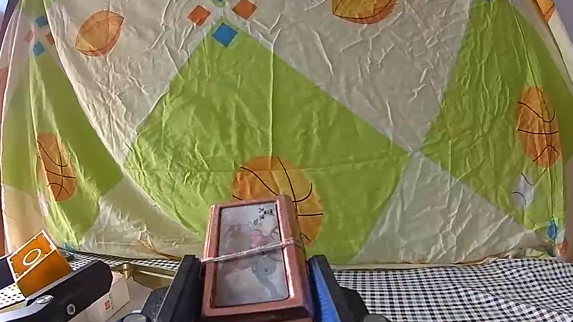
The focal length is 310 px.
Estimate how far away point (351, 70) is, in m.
0.475
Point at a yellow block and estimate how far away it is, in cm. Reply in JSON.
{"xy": [38, 264], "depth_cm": 12.4}
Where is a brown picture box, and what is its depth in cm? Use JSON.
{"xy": [255, 297], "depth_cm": 10.1}
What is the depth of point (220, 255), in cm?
12.2
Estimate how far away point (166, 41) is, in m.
0.534
